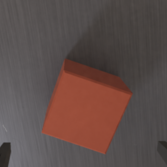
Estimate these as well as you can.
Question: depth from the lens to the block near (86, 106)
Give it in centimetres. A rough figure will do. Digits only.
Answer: 18

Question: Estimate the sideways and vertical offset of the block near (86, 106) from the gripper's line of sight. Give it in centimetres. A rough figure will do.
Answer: right: 1, then up: 1

